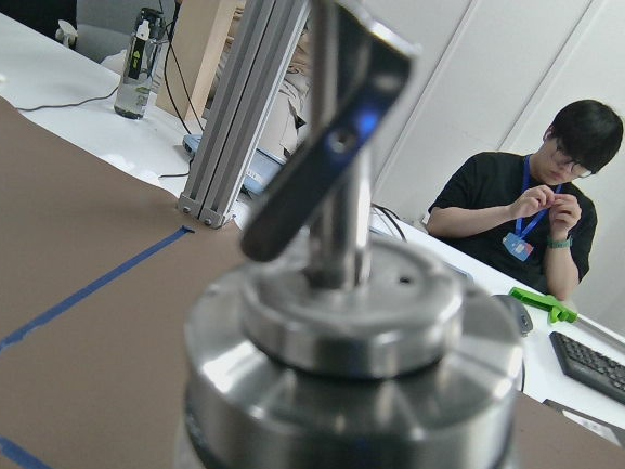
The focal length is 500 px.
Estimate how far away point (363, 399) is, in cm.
11.8
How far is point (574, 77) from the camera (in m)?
2.063
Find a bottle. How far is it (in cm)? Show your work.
Pixel: (150, 29)
Opposite edges: (126, 59), (154, 67)
Size in the image = √((154 - 126)² + (67 - 59)²) = 29 px
Real size ≈ 6.1 cm
Distance from the camera = focal length · real size / size in the image = 500 · 6.1 / 29 = 105.2 cm
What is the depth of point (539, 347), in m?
0.984
